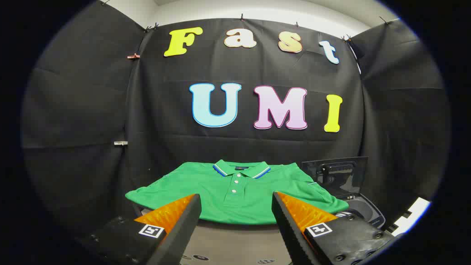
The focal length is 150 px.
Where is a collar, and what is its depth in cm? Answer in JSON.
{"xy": [259, 168], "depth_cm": 39.7}
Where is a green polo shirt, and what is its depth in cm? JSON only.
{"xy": [235, 187], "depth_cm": 29.8}
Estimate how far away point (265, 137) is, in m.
0.953
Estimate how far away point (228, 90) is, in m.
0.929
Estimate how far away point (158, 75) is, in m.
0.884
